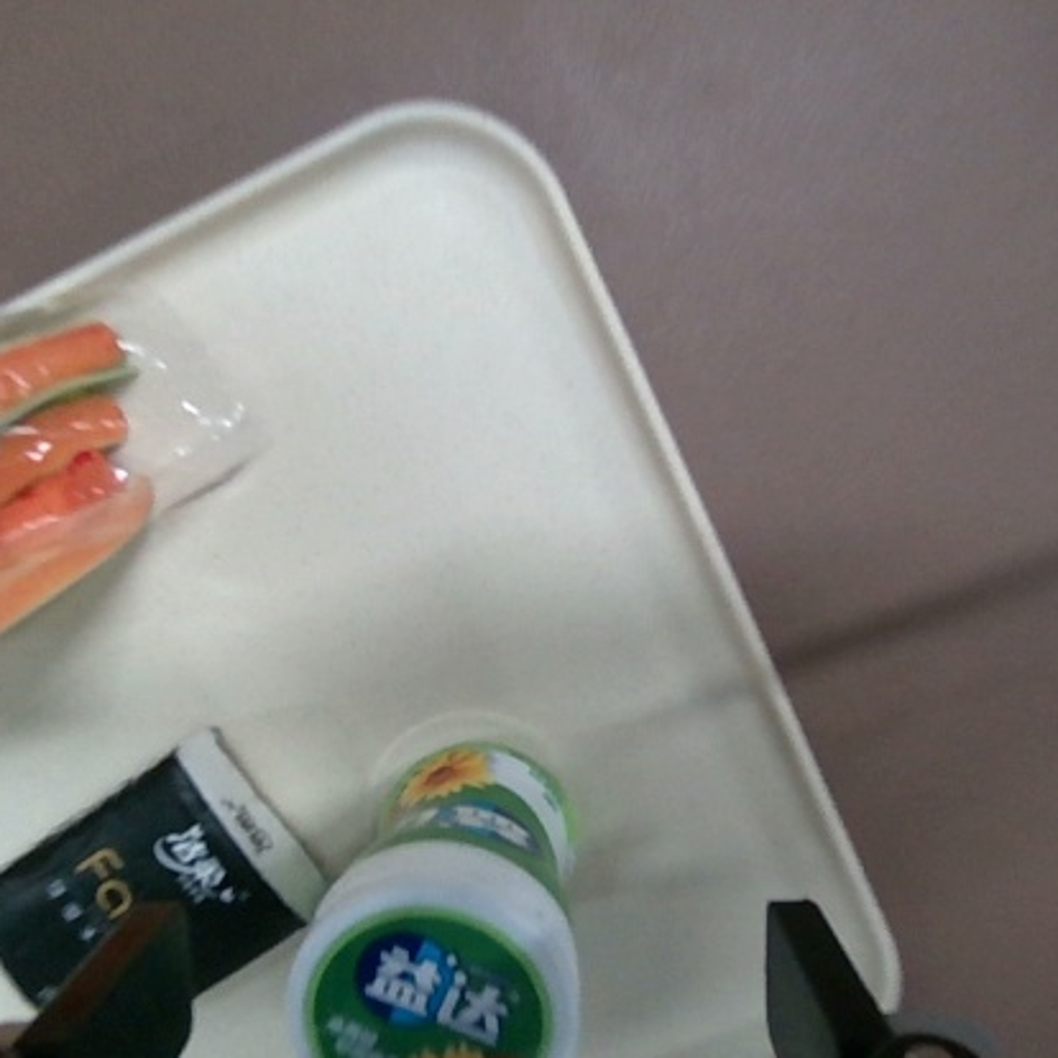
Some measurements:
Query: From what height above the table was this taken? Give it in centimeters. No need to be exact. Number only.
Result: 25
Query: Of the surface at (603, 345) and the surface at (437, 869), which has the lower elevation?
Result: surface at (603, 345)
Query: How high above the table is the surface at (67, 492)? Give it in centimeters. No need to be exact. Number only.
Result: 3
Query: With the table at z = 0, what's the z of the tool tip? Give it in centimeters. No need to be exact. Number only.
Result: 10
